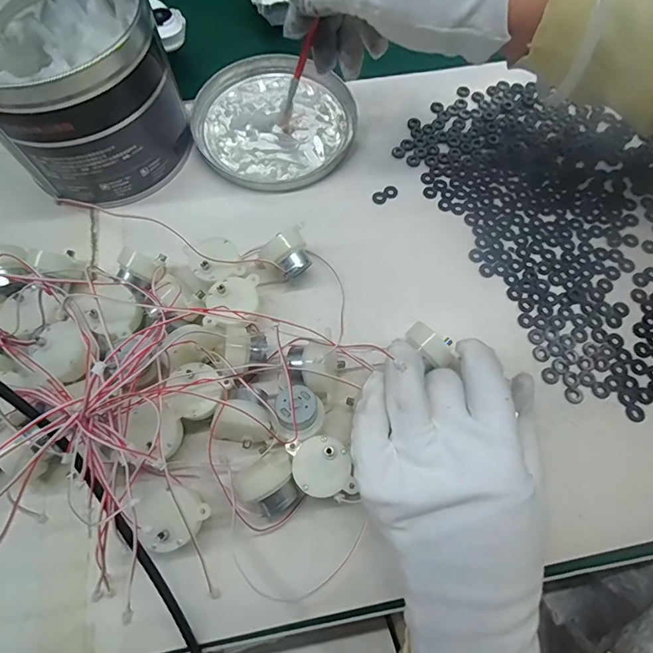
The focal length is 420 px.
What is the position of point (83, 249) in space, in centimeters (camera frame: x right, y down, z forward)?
(-17.4, -5.5, 30.3)

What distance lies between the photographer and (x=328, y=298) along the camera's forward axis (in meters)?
0.297

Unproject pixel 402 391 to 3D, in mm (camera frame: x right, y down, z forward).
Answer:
(39, 33, 217)

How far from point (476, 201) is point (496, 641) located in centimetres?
27.5

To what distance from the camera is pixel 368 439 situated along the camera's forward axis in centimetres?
20.8

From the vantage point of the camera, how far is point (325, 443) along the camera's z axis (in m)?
0.236

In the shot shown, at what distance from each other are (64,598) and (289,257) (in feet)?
0.767

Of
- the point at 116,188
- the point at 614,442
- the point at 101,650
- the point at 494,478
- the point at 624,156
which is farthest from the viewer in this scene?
the point at 624,156

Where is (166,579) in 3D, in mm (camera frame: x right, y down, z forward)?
(-84, 133, 223)

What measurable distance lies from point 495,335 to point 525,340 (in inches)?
0.79

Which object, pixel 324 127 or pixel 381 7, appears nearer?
pixel 381 7

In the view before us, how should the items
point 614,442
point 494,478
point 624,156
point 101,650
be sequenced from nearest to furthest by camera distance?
point 494,478 < point 101,650 < point 614,442 < point 624,156

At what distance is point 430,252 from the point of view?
309 millimetres

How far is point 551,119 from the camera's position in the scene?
35.0 cm

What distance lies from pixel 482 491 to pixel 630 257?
0.225 metres

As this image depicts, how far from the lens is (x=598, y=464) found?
25.2 centimetres

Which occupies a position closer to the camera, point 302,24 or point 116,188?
point 302,24

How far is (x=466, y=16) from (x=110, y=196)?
0.849ft

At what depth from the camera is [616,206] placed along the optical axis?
32.3 centimetres

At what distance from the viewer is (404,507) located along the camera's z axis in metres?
0.195

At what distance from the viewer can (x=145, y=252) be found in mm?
304

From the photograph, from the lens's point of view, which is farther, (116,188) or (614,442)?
(116,188)

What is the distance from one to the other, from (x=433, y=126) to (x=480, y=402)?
24.3 centimetres
